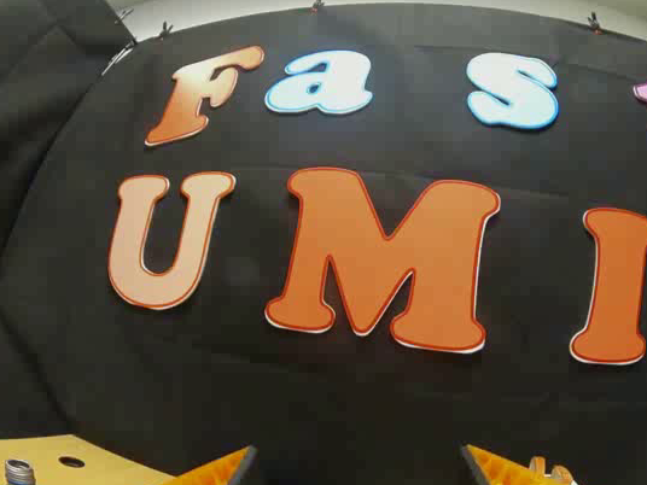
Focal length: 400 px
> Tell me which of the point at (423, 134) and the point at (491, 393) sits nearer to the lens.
point at (491, 393)
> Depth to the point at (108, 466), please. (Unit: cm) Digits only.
57.6
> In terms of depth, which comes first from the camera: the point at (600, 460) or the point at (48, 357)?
point at (600, 460)
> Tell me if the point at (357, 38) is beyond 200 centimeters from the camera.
no
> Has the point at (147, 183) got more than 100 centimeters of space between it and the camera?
no
